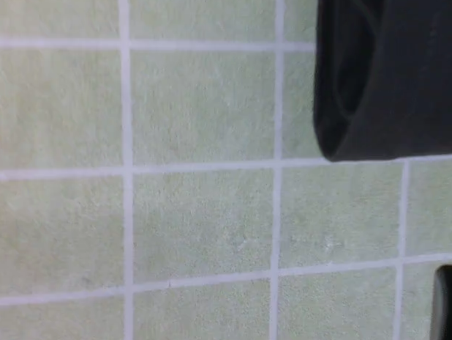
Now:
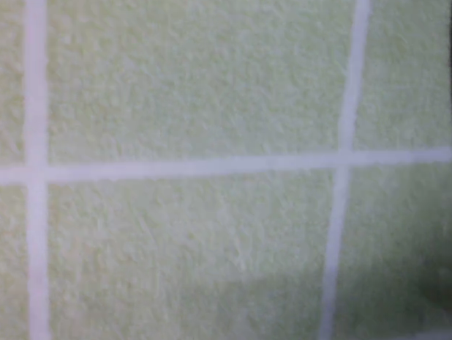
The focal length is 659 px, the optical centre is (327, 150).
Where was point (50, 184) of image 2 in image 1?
[130, 46]
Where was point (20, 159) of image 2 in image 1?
[117, 32]
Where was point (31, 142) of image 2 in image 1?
[121, 24]
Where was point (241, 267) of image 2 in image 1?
[227, 101]
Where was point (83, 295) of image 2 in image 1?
[146, 106]
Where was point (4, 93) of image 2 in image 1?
[110, 0]
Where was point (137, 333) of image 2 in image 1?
[173, 131]
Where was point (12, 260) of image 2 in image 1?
[112, 83]
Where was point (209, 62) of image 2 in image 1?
out of view
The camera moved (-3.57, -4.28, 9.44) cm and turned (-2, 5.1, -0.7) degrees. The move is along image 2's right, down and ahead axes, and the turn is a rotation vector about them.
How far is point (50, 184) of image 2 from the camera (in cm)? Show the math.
Match in image 1: (130, 46)
Lens distortion: small
Corrected for the turn = (130, 46) rotated by (2, -5.1, 0.7) degrees = (64, 16)
Parallax in y = 16 - 184 = -168 px
Pixels from centre = 16 - 150 = -134 px
Depth = (focal length * move down - pixels from centre * move ahead) / parallax = (659 * (-4.28) - (-134) * 9.44) / (-168) = (-2820.52 - (-1264.96)) / (-168) = -1555.56 / (-168) = 9.3 cm
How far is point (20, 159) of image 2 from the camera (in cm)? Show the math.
Match in image 1: (117, 32)
Lens distortion: small
Corrected for the turn = (117, 32) rotated by (2, -5.1, 0.7) degrees = (50, 1)
Parallax in y = 1 - 159 = -158 px
Pixels from centre = 1 - 150 = -149 px
Depth = (focal length * move down - pixels from centre * move ahead) / parallax = (659 * (-4.28) - (-149) * 9.44) / (-158) = (-2820.52 - (-1406.56)) / (-158) = -1413.96 / (-158) = 8.9 cm
